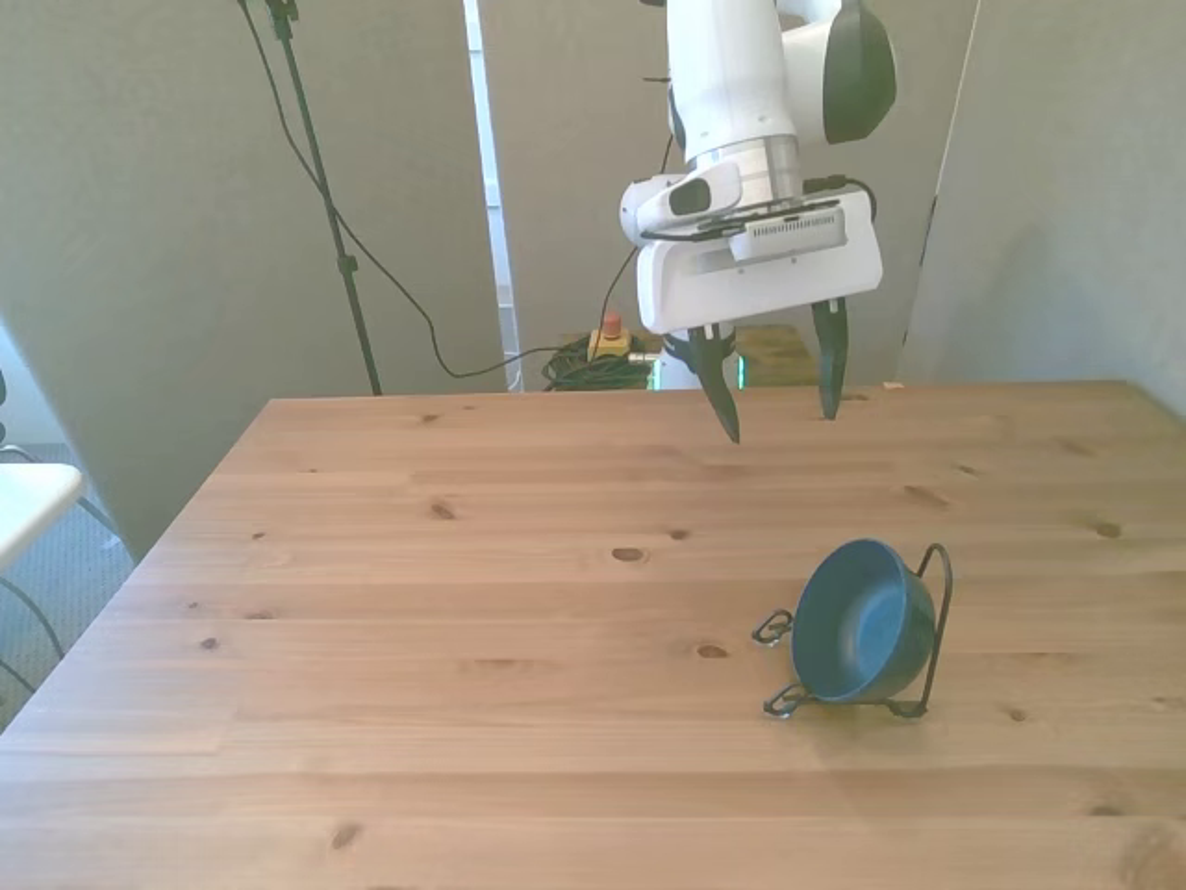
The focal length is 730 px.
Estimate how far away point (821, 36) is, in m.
0.583
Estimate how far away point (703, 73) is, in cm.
53.0
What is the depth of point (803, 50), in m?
0.585
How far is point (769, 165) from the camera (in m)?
0.536
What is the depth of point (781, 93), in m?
0.540
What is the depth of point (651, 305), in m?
0.561
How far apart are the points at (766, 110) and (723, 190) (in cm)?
6.4
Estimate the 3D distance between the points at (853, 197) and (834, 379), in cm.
14.4
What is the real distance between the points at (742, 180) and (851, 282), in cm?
12.8
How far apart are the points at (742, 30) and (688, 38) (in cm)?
3.9
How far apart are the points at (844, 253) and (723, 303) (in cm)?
10.7
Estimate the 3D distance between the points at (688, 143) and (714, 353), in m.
0.163
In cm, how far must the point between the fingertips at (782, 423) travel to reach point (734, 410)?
5.0
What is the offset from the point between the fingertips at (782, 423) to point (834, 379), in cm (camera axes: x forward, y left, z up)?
-1.0, -4.0, 3.7
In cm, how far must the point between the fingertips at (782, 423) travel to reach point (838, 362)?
6.7
